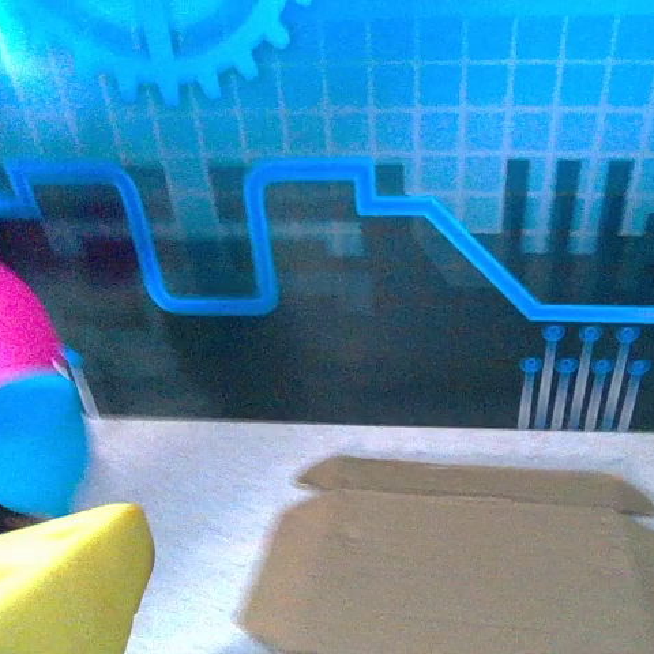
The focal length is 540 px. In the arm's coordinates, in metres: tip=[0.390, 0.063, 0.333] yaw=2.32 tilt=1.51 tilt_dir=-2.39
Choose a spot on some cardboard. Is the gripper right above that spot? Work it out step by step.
Cardboard: at (412, 557)
Where the gripper would land: below the image
Offset right in the image ≈ -0.002 m
Offset up in the image ≈ 0.231 m
Image right, in the arm's axes = (cos(yaw), sin(yaw)) = (cos(2.32), sin(2.32)) = (-0.681, 0.732)
Image up, in the arm's axes = (-sin(yaw), cos(yaw)) = (-0.732, -0.681)
Move = offset right × image right + offset up × image up = -0.002 × (-0.681, 0.732) + 0.231 × (-0.732, -0.681) = (-0.168, -0.159) m
Target = tip + move = (0.390, 0.063) + (-0.168, -0.159) = (0.222, -0.096) m
Length of the move = √((-0.168)² + (-0.159)²) = 0.231 m
Lined up (within 0.02 m)? 0.231 ≥ 0.02, so no
